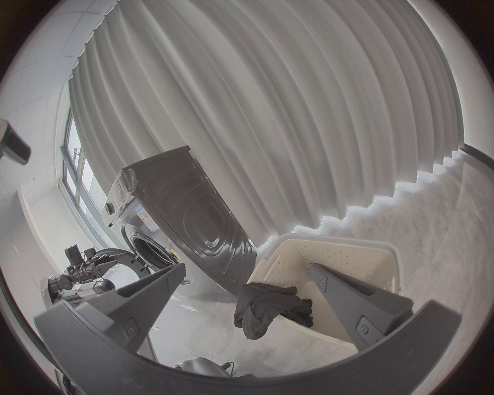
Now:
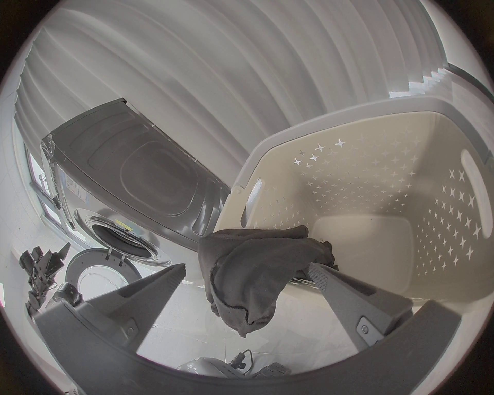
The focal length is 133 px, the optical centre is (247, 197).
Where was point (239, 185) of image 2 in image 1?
[265, 258]
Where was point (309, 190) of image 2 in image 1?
[305, 264]
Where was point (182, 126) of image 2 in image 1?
[227, 184]
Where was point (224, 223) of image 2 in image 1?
[254, 278]
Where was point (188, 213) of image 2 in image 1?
[220, 255]
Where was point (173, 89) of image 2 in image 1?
[229, 155]
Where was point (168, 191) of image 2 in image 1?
[210, 237]
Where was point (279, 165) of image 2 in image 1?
[290, 248]
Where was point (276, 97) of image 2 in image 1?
[302, 186]
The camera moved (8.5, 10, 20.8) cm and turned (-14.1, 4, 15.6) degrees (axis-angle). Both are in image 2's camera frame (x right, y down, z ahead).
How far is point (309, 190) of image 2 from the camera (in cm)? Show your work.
In image 1: (305, 264)
Lens distortion: too large to triangulate
Depth by eye ≈ 35.6 cm
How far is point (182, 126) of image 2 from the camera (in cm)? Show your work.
In image 1: (227, 184)
Lens distortion: too large to triangulate
Depth by eye ≈ 52.1 cm
